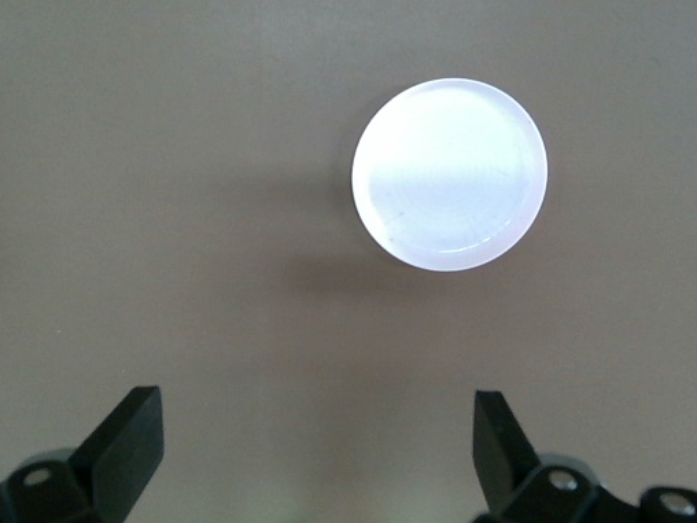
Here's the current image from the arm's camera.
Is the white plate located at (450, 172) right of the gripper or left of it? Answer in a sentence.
With the gripper as reference, the white plate located at (450, 172) sits to the right.

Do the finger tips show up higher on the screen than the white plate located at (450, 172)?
No.

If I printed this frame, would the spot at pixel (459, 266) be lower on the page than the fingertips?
No.

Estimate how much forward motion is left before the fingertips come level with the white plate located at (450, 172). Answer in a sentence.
Looking down the gripper's axis, the fingertips are behind the white plate located at (450, 172) by 355 millimetres.

